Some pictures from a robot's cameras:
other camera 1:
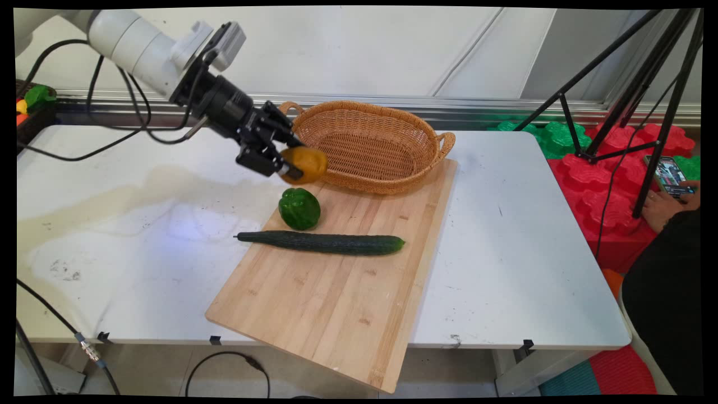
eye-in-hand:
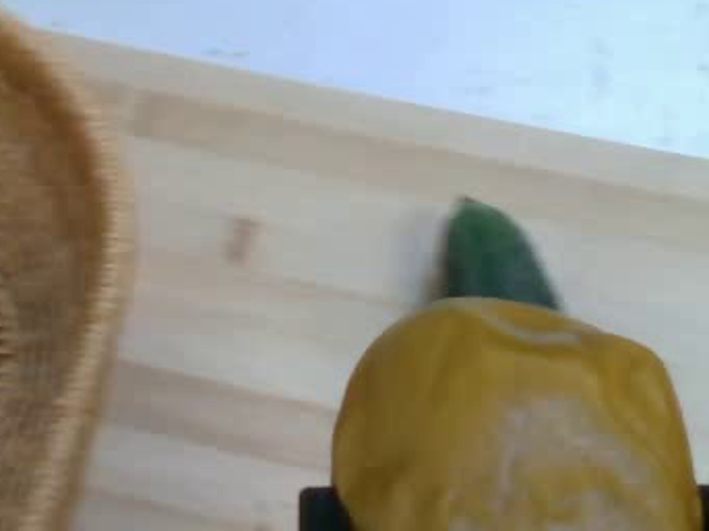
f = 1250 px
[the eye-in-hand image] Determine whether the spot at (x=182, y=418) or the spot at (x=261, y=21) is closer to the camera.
The spot at (x=182, y=418)
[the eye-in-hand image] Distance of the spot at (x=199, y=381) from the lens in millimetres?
423 mm
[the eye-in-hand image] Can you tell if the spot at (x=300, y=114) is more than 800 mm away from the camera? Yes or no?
No
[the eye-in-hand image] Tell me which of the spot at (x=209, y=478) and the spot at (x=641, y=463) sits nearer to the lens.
The spot at (x=641, y=463)
